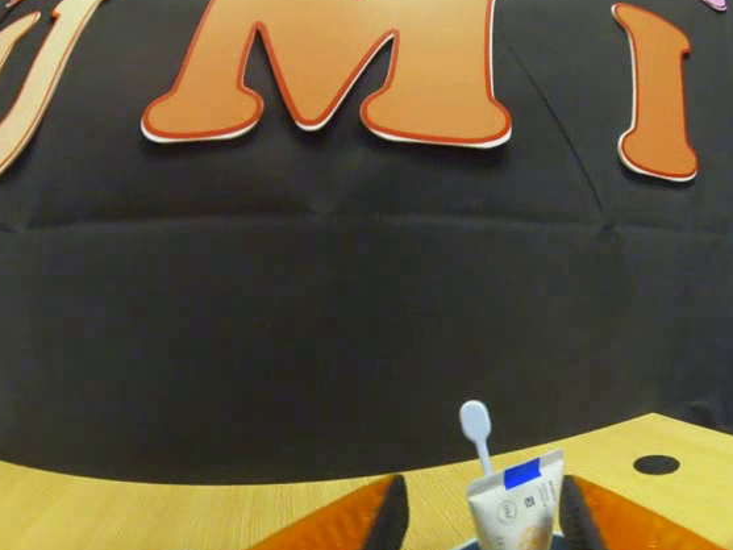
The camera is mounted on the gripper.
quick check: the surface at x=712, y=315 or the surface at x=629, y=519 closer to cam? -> surface at x=629, y=519
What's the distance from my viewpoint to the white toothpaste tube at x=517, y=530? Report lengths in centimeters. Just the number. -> 11.8
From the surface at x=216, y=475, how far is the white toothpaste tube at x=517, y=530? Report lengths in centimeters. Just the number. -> 38.6
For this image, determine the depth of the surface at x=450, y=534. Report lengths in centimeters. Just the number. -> 32.3
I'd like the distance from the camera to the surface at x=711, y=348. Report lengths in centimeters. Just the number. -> 52.8
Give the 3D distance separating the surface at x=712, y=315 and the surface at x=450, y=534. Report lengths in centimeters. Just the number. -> 57.6
